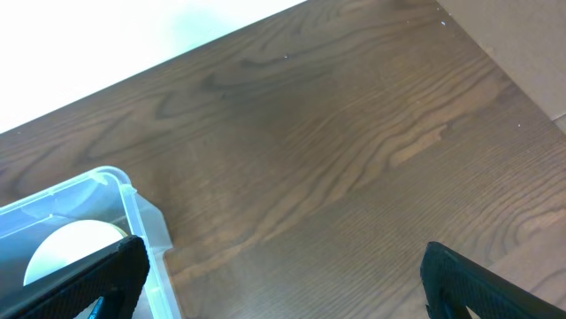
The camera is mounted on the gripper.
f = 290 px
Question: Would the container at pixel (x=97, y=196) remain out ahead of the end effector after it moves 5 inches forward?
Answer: yes

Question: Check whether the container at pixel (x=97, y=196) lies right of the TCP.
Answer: no

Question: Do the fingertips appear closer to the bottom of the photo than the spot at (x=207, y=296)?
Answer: no

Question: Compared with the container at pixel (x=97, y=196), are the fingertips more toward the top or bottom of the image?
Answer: bottom

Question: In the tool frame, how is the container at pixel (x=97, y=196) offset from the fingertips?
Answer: 8.2 inches to the left, 4.0 inches down and 8.0 inches forward

